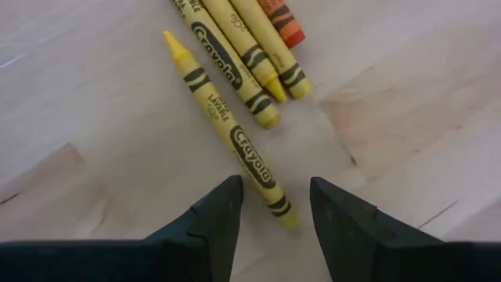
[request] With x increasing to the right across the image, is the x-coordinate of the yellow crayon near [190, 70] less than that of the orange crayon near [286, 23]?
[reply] yes
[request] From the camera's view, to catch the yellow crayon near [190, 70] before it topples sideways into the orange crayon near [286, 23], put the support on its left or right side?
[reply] right
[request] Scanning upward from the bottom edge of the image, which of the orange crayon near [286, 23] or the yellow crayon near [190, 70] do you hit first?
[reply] the yellow crayon
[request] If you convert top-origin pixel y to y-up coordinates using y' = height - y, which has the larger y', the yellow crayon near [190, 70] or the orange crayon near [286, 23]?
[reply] the orange crayon
